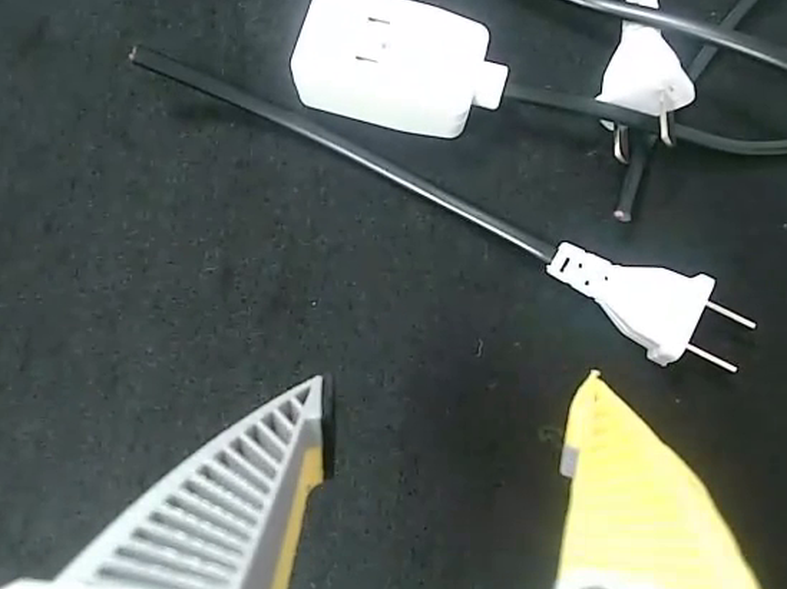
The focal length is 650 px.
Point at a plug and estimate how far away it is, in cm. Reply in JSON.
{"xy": [386, 60], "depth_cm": 17.2}
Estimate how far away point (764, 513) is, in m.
0.17
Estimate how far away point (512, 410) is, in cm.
17.3
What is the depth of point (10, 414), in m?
0.18
